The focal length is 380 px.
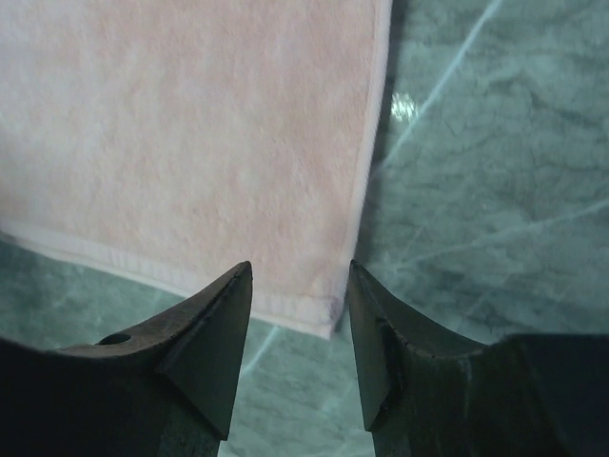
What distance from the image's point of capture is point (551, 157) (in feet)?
0.499

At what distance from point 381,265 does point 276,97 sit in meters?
0.100

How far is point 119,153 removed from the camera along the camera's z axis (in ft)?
0.791

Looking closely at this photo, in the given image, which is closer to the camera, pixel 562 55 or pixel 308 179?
pixel 562 55

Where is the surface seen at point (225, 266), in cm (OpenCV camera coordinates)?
(-5.1, 2.3, 22.0)

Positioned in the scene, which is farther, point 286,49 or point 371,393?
point 286,49

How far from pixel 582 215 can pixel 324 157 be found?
114mm

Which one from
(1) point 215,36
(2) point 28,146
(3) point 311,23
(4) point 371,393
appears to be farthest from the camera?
(2) point 28,146

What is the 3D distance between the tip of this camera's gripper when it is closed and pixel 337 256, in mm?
46

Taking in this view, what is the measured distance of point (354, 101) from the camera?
6.89 inches

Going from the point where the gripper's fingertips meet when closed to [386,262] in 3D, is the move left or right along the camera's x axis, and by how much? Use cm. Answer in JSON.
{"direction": "right", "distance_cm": 4.3}

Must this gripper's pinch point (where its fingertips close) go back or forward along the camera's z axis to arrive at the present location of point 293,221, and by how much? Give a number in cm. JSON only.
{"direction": "forward", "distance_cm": 4.9}

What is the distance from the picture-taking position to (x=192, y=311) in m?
0.094

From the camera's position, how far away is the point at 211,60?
0.203 meters

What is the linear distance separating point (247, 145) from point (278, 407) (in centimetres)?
15.8

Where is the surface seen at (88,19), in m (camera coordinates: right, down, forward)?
(-0.144, -0.133, 0.237)

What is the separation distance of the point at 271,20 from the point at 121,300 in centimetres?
21.8

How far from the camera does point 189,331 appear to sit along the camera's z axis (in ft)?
0.267

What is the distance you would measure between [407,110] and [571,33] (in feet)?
0.219

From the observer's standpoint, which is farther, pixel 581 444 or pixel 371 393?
pixel 371 393

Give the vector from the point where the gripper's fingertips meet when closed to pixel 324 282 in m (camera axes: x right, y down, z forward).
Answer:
(0.011, 0.011, 0.047)

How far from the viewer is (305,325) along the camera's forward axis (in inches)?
8.03

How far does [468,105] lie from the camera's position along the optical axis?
0.162 metres

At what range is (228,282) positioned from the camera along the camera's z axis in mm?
119

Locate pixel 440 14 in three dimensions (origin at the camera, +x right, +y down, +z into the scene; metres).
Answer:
(0.055, -0.092, 0.161)

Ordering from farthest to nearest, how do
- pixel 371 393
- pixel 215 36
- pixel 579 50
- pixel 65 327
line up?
pixel 65 327 > pixel 215 36 > pixel 579 50 > pixel 371 393

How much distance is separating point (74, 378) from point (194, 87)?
0.638 ft
